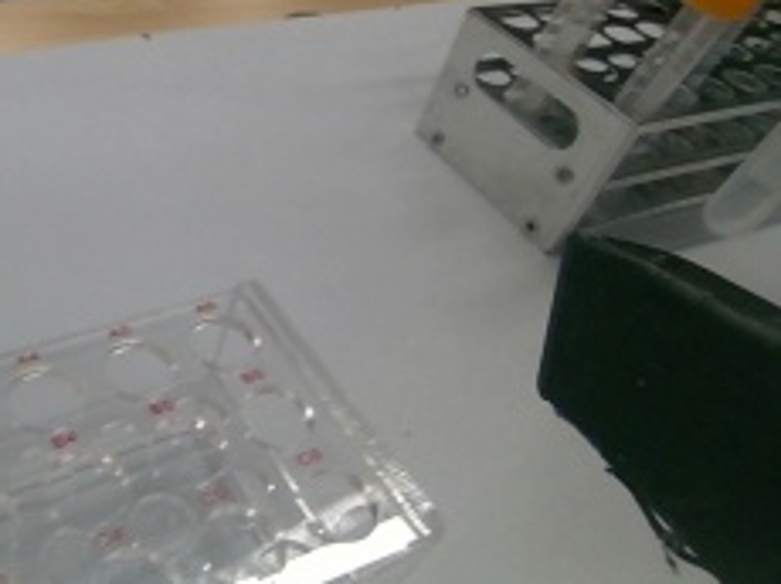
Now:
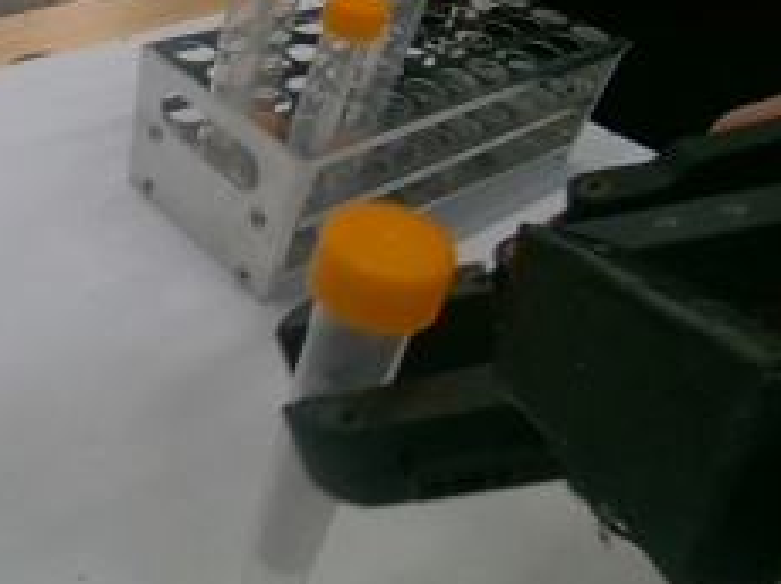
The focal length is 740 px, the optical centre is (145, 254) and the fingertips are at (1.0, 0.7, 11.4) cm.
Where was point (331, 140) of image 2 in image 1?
[658, 111]
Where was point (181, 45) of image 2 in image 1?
[506, 13]
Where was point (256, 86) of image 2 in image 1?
[581, 56]
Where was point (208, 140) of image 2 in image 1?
[514, 102]
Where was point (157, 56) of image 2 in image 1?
[485, 18]
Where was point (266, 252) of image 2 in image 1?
[565, 207]
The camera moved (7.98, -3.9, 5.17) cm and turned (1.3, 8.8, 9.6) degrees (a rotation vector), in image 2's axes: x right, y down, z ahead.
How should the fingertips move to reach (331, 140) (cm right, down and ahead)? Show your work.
In image 1: (658, 111)
Lens distortion: small
With the camera's turn undone = (658, 111) rotated by (-1.3, -8.8, -9.6) degrees = (477, 72)
Disparity in x = 477 − 331 = 146 px
Pixels from centre = 477 − 145 = 332 px
Depth = (focal length × move right − pixels from centre × move ahead) / disparity = (740 × 7.98 − 332 × 5.17) / 146 = (5905.2 − 1716.44) / 146 = 4188.76 / 146 = 28.7 cm
Right of the camera = (x − centre x) × depth / focal length = (331 − 145) × 28.7 / 740 = 7.2 cm
Down from the camera = (y − centre y) × depth / focal length = (140 − 254) × 28.7 / 740 = -4.4 cm
From the fingertips = (right, down, depth) − fingertips = (7.2, -4.4, 28.7) − (1.0, 0.7, 11.4) = (6.2, -5.1, 17.3) cm
If I closed now, would that point be between the fingertips? no
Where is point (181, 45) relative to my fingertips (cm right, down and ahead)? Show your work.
In image 1: (506, 13)
Lens distortion: small
With the camera's turn undone = (506, 13) rotated by (-1.3, -8.8, -9.6) degrees = (333, 0)
Disparity in x = 333 − 181 = 152 px
Pixels from centre = 333 − 145 = 188 px
Depth = (focal length × move right − pixels from centre × move ahead) / disparity = (740 × 7.98 − 188 × 5.17) / 152 = (5905.2 − 971.96) / 152 = 4933.24 / 152 = 32.5 cm
Right of the camera = (x − centre x) × depth / focal length = (181 − 145) × 32.5 / 740 = 1.6 cm
Down from the camera = (y − centre y) × depth / focal length = (45 − 254) × 32.5 / 740 = -9.2 cm
From the fingertips = (right, down, depth) − fingertips = (1.6, -9.2, 32.5) − (1.0, 0.7, 11.4) = (0.6, -9.9, 21.1) cm
If I closed now, would that point be between the fingertips? no
